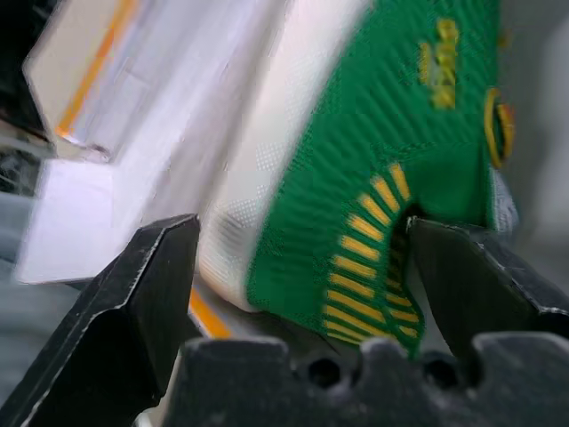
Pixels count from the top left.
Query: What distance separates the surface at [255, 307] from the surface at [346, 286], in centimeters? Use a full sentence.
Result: The direct distance between the surface at [255, 307] and the surface at [346, 286] works out to 2.8 cm.
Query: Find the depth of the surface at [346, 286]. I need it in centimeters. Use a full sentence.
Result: The surface at [346, 286] appears at a camera distance of 10.3 cm.
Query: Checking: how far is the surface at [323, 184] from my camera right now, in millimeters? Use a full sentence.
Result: The surface at [323, 184] appears at a camera distance of 97 mm.
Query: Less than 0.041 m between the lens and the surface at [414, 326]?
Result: No.
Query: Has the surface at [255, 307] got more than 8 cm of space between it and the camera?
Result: Yes.
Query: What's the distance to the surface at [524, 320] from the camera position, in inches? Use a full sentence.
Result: Measured from the camera, the surface at [524, 320] is 2.3 in away.
